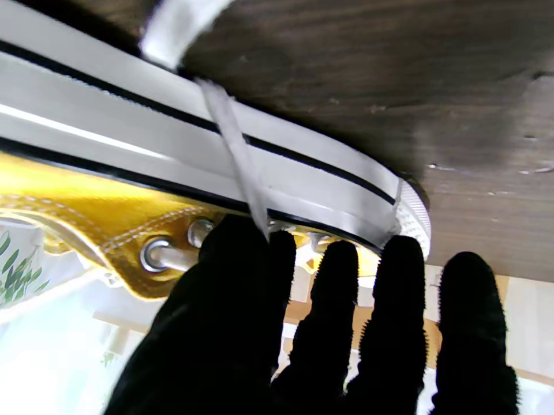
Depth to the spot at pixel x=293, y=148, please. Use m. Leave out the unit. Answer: 0.111
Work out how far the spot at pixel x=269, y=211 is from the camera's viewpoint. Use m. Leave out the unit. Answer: 0.111
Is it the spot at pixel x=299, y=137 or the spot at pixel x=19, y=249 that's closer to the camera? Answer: spot at pixel x=299, y=137
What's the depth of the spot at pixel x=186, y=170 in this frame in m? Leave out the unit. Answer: 0.099
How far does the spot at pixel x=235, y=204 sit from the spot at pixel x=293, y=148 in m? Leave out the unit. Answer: 0.028
